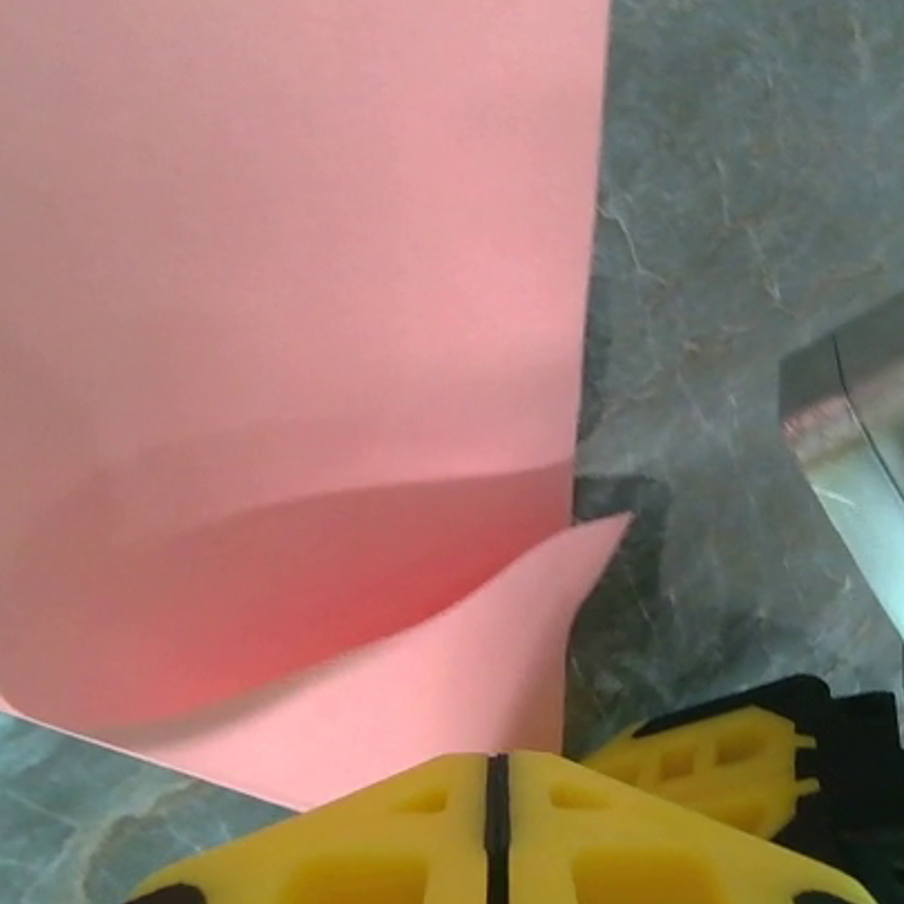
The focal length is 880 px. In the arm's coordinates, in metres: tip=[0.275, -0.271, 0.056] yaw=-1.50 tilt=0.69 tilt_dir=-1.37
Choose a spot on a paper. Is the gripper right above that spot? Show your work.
Paper: at (228, 289)
Going straight down, the gripper lands at: (299, 624)
Gap right in the image: about -0.005 m
Gap up in the image: about 0.048 m
Image right, in the arm's axes = (cos(yaw), sin(yaw)) = (cos(-1.50), sin(-1.50)) = (0.071, -0.997)
Image up, in the arm's axes = (-sin(yaw), cos(yaw)) = (0.997, 0.071)
Move = gap right * image right + gap up * image up = -0.005 * (0.071, -0.997) + 0.048 * (0.997, 0.071) = (0.048, 0.008) m
New position = tip + move = (0.275, -0.271) + (0.048, 0.008) = (0.323, -0.263) m
Length of the move = sqrt(0.048^2 + 0.008^2) = 0.049 m
Lined up (within 0.02 m)? 0.049 >= 0.02, so no
